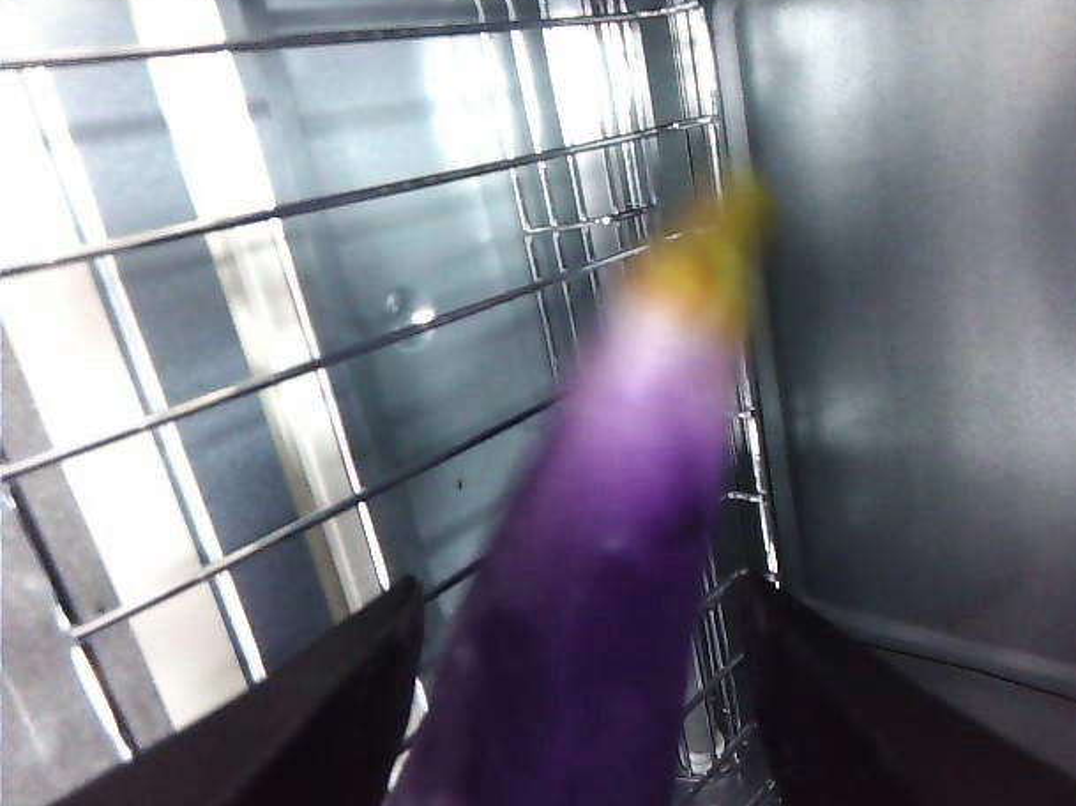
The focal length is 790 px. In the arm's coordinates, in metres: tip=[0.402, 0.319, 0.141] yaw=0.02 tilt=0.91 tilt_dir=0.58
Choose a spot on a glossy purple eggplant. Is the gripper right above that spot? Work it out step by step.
Glossy purple eggplant: pixel (592, 607)
Going straight down, the gripper lands at: (585, 600)
Error right in the image ≈ -0.001 m
Error up in the image ≈ -0.001 m
Image right, in the arm's axes = (cos(yaw), sin(yaw)) = (cos(0.02), sin(0.02)) = (1.000, 0.020)
Image up, in the arm's axes = (-sin(yaw), cos(yaw)) = (-0.020, 1.000)
Move = error right × image right + error up × image up = -0.001 × (1.000, 0.020) + (-0.001) × (-0.020, 1.000) = (-0.001, -0.001) m
Goal = tip + move = (0.402, 0.319) + (-0.001, -0.001) = (0.401, 0.318) m
Length of the move = √((-0.001)² + (-0.001)²) = 0.001 m
Lined up (within 0.02 m)? 0.001 < 0.02, so yes
